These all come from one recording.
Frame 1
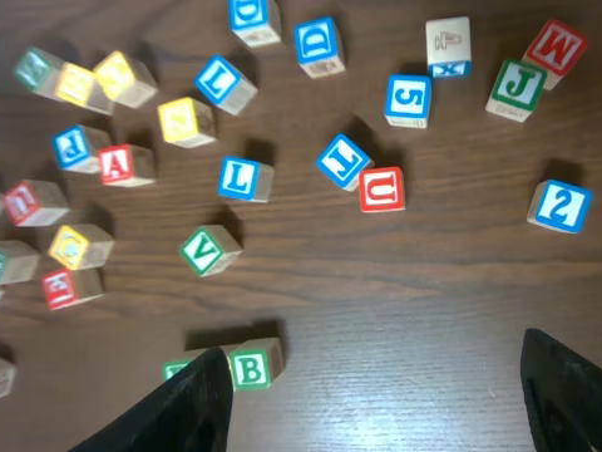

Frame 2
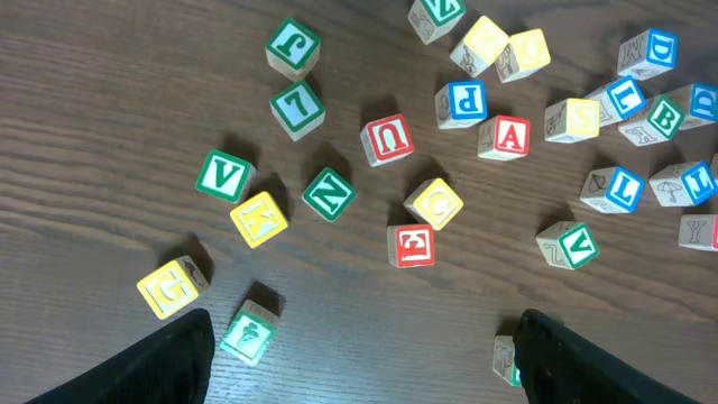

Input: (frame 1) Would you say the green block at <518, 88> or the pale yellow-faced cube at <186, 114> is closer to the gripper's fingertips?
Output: The green block
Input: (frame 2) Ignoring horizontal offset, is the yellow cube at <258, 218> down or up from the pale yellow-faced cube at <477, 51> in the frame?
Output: Down
